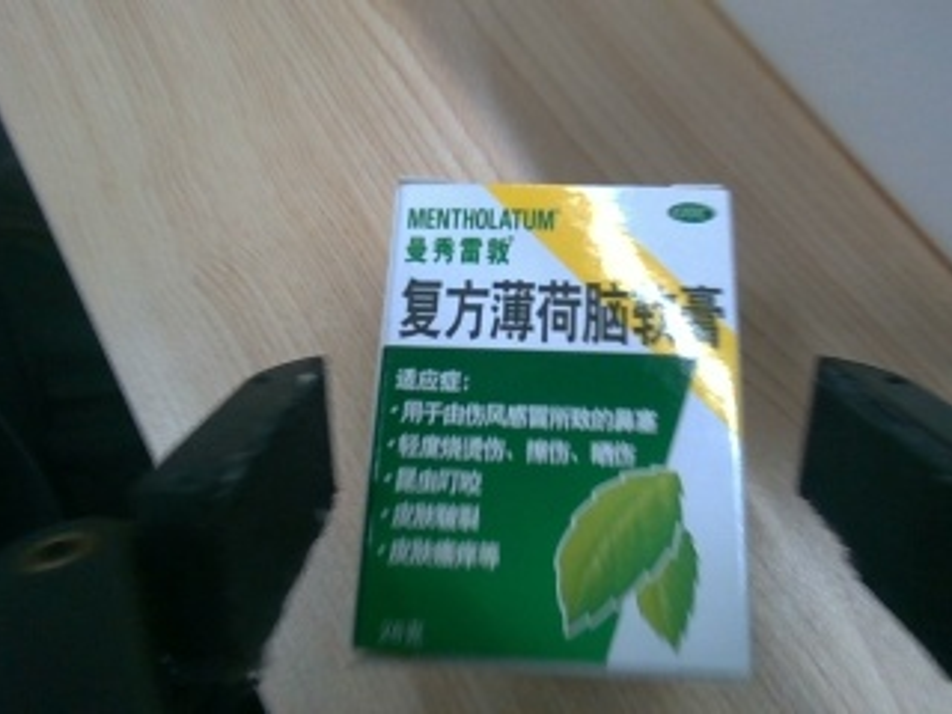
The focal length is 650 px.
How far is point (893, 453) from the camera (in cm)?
7.2
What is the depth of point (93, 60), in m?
0.16
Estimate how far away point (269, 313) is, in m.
0.14
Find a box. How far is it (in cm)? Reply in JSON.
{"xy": [551, 539], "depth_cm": 7.7}
